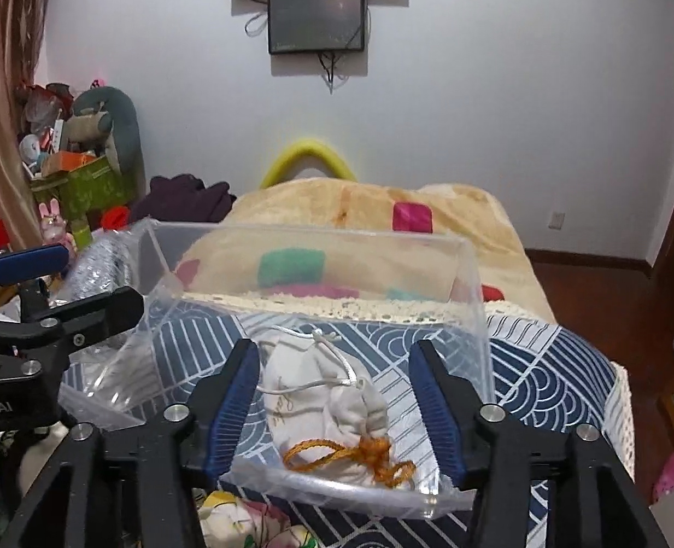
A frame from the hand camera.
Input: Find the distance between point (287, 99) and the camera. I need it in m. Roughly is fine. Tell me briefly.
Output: The picture puts point (287, 99) at a depth of 1.34 m.
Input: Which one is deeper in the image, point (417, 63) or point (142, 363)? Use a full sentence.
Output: From the camera's viewpoint, the farther of point (142, 363) and point (417, 63) is point (417, 63).
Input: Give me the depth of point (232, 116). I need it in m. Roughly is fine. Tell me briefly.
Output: The depth at point (232, 116) is 1.40 m.
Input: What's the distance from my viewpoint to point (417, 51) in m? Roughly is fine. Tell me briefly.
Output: Measured from the camera, point (417, 51) is 1.16 m away.
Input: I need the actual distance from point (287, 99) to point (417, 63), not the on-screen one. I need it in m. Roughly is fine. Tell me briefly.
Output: The estimated distance from point (417, 63) to point (287, 99) is 0.59 m.
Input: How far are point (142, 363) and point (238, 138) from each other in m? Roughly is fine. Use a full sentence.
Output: A straight line from point (142, 363) to point (238, 138) would be 1.45 m long.
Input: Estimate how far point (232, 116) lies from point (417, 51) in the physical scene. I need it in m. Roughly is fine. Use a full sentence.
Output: The direct distance between point (417, 51) and point (232, 116) works out to 0.88 m.
